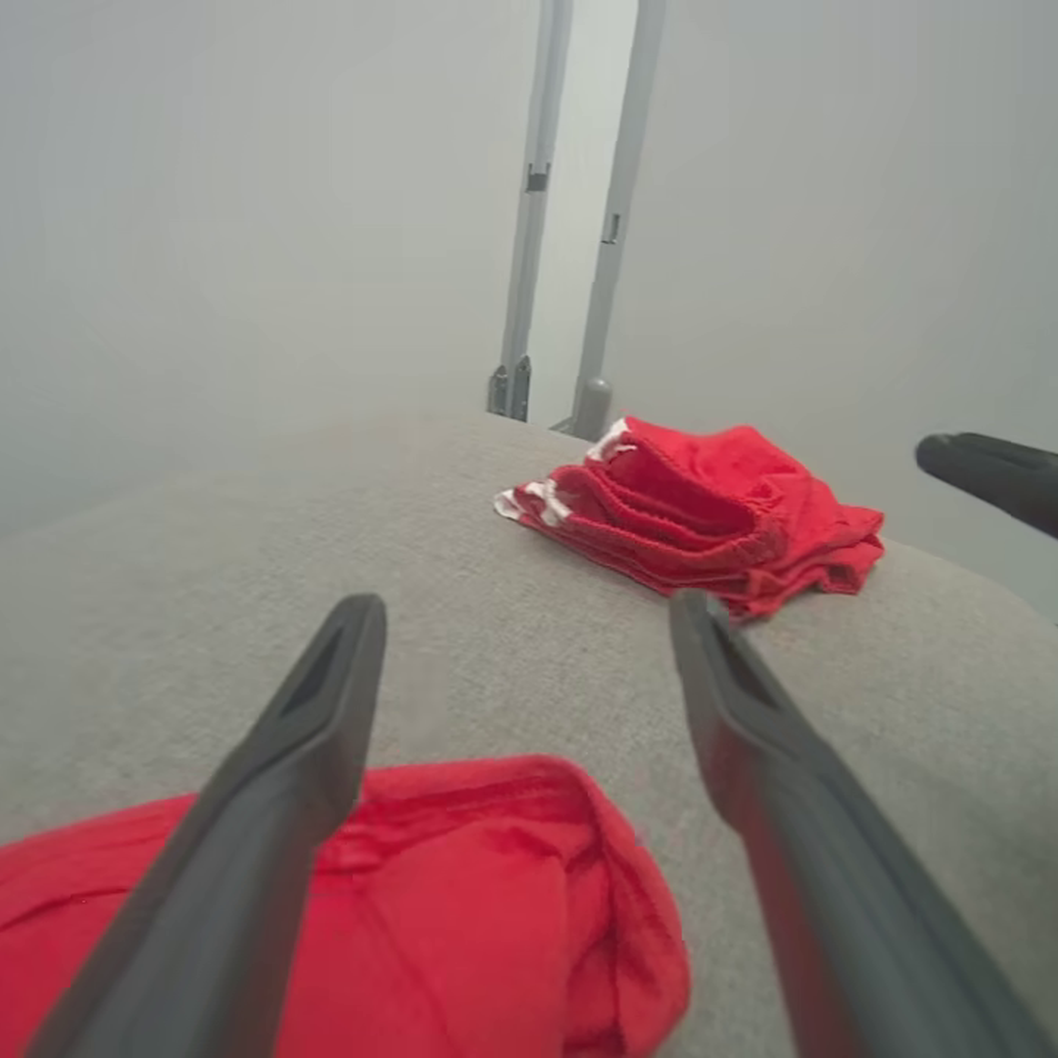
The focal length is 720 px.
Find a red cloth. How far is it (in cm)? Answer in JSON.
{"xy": [694, 512], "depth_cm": 33.6}
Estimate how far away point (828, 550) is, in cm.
35.8
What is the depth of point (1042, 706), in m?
0.31
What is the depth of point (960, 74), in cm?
76.4
